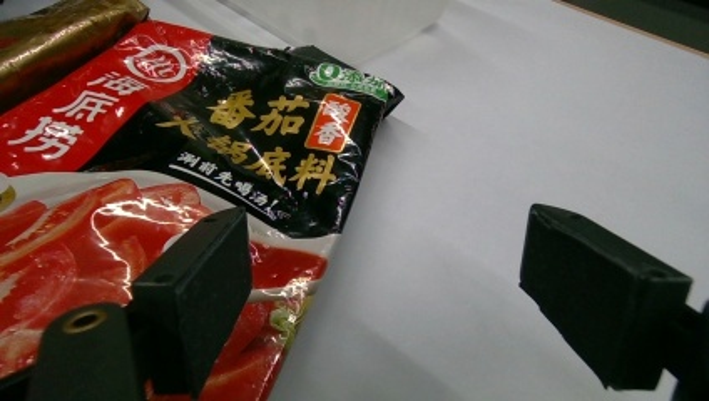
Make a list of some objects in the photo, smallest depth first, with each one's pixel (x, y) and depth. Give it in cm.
1. red and black food packet: [171, 127], 14.6 cm
2. shiny gold packet: [37, 50], 15.5 cm

